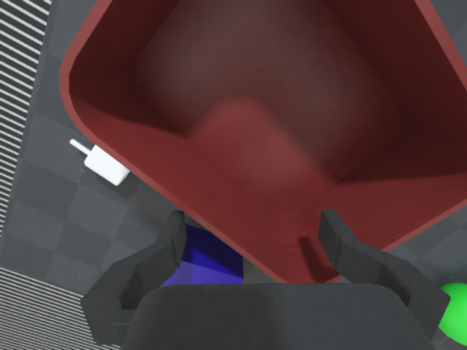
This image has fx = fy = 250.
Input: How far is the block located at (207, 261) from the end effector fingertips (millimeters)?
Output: 82
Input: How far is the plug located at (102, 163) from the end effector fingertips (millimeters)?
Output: 123
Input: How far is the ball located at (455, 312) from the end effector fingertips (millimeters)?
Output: 239
